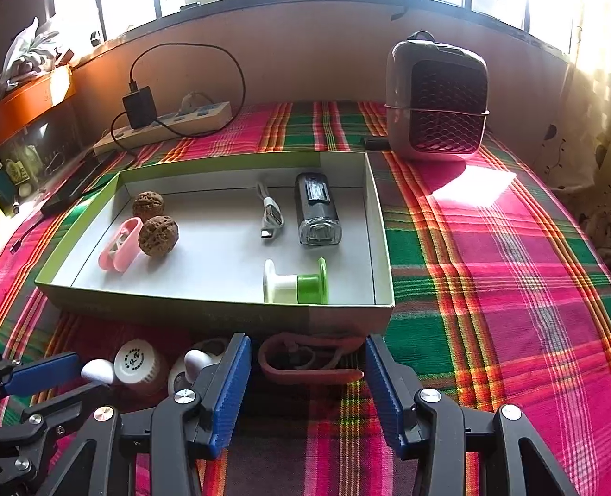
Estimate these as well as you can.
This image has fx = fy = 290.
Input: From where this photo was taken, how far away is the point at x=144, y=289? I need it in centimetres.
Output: 17.4 centimetres
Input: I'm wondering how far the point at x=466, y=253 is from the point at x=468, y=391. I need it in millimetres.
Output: 105 millimetres
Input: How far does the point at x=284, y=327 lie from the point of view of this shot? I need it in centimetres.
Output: 13.1 centimetres
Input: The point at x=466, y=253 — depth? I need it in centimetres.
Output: 18.5 centimetres
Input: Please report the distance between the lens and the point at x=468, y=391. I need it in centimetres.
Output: 11.5 centimetres
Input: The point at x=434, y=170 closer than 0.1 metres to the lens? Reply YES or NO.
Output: NO
